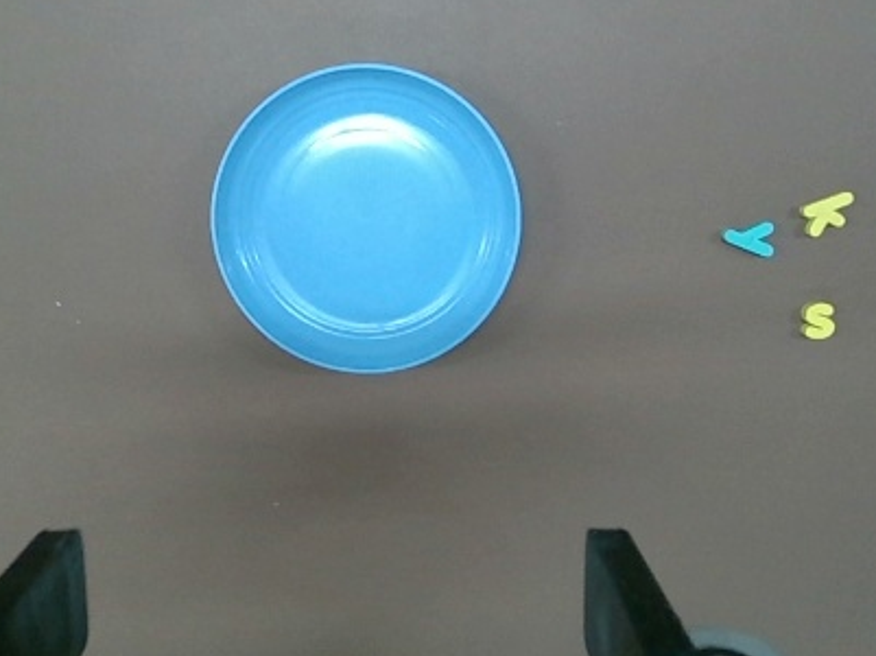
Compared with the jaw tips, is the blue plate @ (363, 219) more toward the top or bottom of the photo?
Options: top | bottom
top
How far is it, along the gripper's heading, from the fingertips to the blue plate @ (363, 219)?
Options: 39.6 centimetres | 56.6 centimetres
39.6 centimetres
